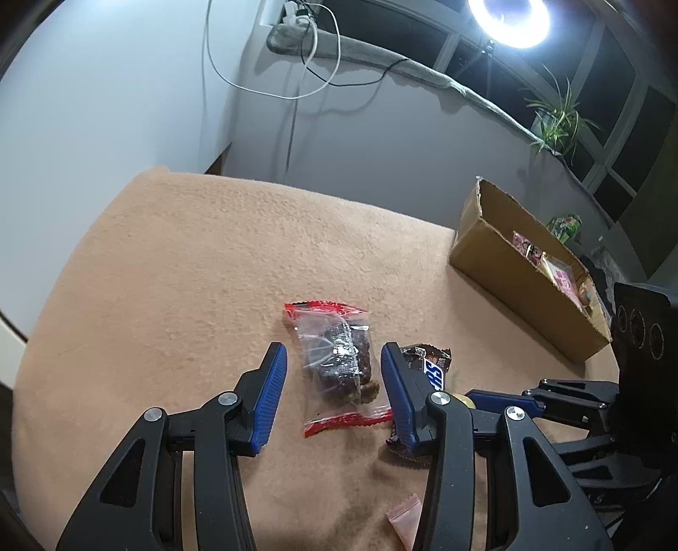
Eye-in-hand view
Is the point at (454, 435) more remote from the camera than the point at (156, 252)? (yes/no)
Answer:
No.
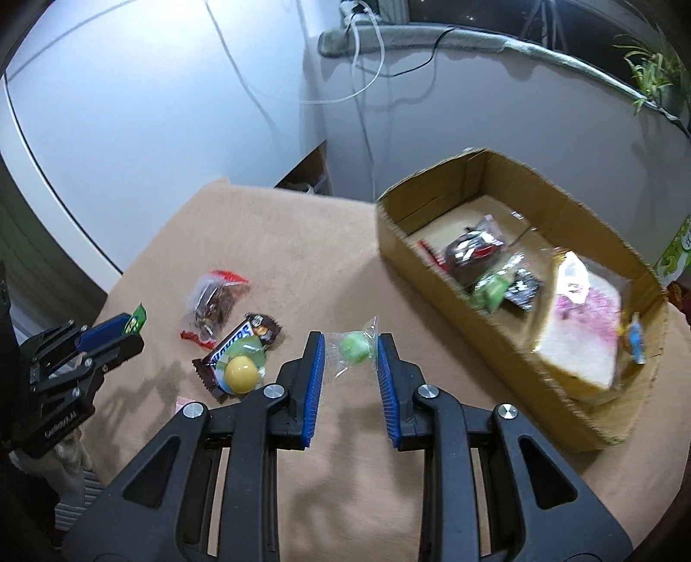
Is the brown cardboard box near (436, 276) more remote from the camera than the point at (194, 230)? (yes/no)
Answer:
No.
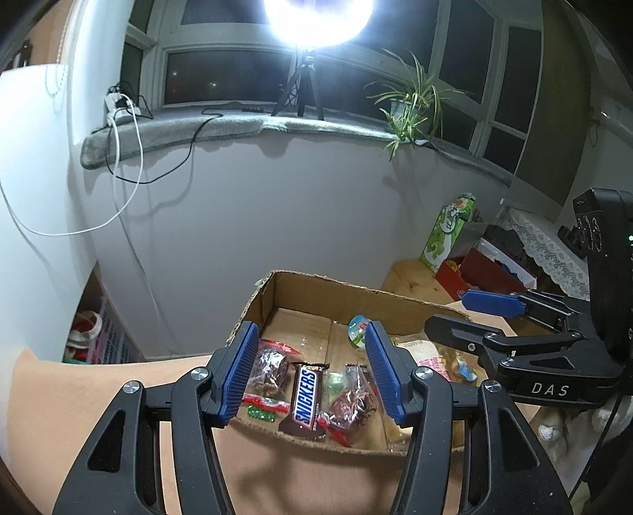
Is the point at (455, 202) more remote from the camera than the tabletop near (119, 380)? (yes/no)
Answer:
Yes.
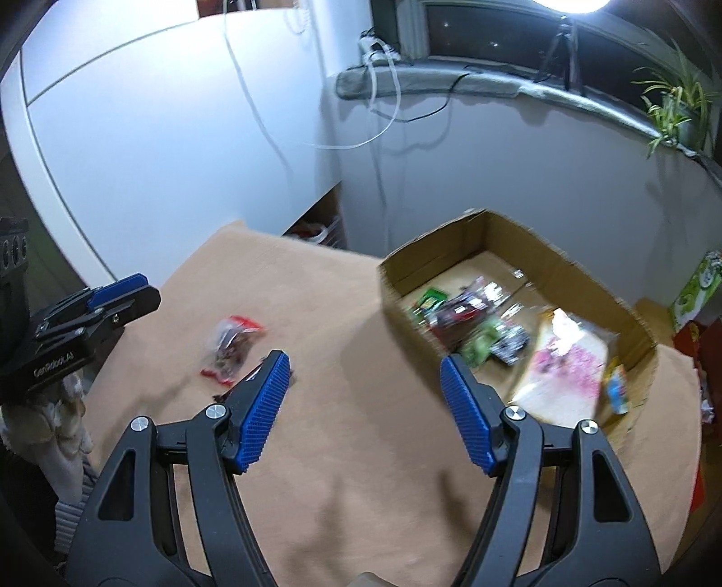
Is the point at (465, 347) more remote from the camera than the point at (464, 475)? (yes/no)
Answer:
Yes.
